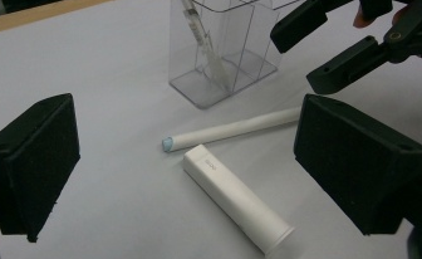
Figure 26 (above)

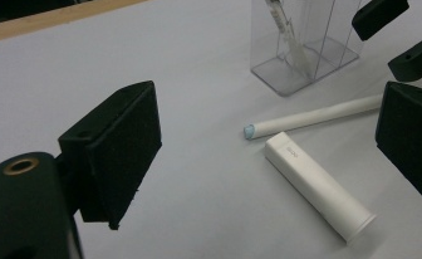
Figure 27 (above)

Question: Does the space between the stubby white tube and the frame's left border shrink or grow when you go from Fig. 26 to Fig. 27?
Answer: Grow

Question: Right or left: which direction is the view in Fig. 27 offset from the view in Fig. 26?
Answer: Left

